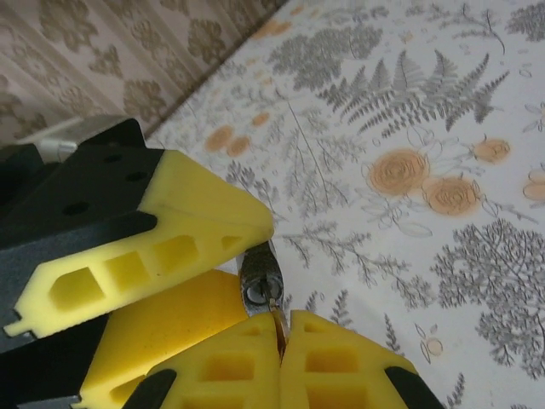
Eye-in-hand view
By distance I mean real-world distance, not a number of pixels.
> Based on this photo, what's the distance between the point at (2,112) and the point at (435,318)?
Roughly 55.4 cm.
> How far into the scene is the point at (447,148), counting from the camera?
Roughly 22.3 cm.
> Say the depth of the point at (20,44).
Roughly 42.2 cm.
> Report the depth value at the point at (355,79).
The depth is 31.5 cm.
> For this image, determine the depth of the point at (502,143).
20.5 cm from the camera.
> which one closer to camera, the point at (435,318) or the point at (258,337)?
Looks like the point at (258,337).
